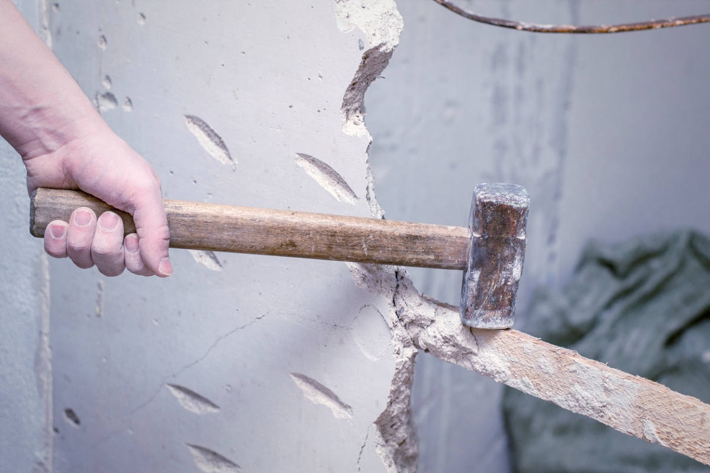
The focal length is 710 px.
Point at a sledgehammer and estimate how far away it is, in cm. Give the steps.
Pixel: (349, 239)
Opposite edges: (33, 208), (523, 257)
Size in pixels = √((523 − 33)² + (257 − 208)²) = 492 px
True size ≈ 35.3 cm
Depth = focal length × true size / size in pixels = 710 × 35.3 / 492 = 50.9 cm
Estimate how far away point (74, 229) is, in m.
0.492
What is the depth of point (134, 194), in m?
0.493
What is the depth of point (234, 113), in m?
0.613
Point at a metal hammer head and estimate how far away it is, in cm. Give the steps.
Pixel: (494, 255)
Opposite edges: (485, 327), (503, 184)
Size in pixels = √((503 − 485)² + (327 − 184)²) = 144 px
True size ≈ 10.4 cm
Depth = focal length × true size / size in pixels = 710 × 10.4 / 144 = 51.3 cm
